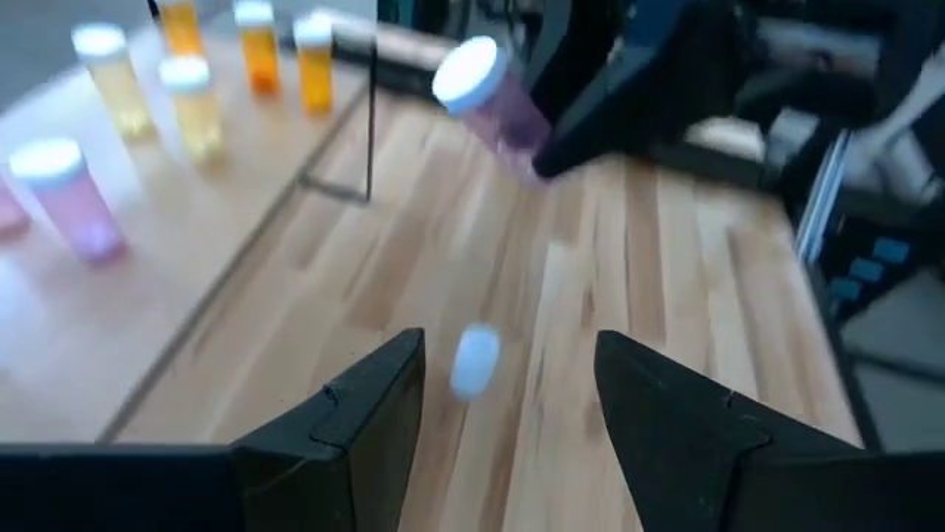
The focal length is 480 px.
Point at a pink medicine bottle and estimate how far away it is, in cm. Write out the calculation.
Position in the image: (47, 161)
Edge pixels: (35, 141), (96, 263)
Apparent span = √((96 - 35)² + (263 - 141)²) = 136 px
Physical span ≈ 6.5 cm
Depth = focal length · physical span / apparent span = 480 · 6.5 / 136 = 22.9 cm
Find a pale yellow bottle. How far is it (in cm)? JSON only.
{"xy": [99, 43], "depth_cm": 28.2}
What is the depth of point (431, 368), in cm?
41.1
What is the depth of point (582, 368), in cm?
43.8
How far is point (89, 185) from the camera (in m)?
0.230
